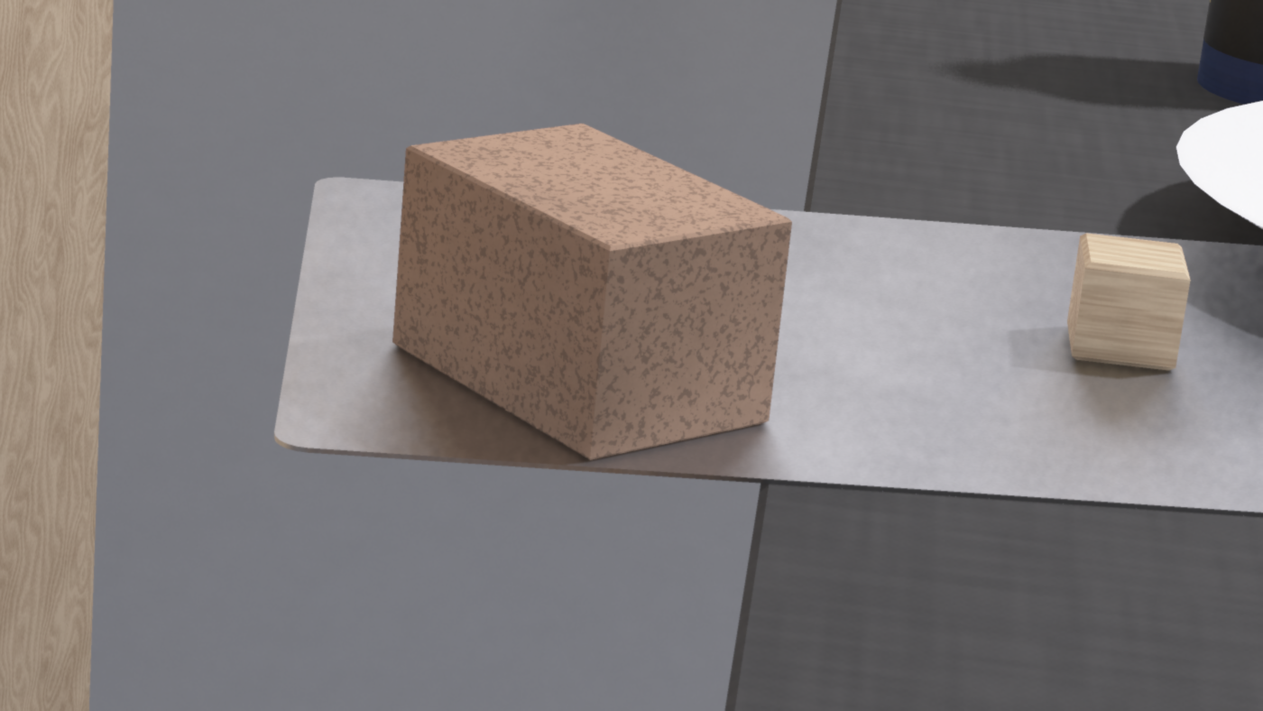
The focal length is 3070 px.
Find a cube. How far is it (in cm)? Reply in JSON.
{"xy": [1128, 301], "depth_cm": 78.1}
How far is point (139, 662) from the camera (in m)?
2.143
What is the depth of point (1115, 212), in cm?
91.7
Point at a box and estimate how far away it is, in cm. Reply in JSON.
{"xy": [590, 287], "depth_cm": 68.5}
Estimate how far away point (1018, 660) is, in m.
0.622
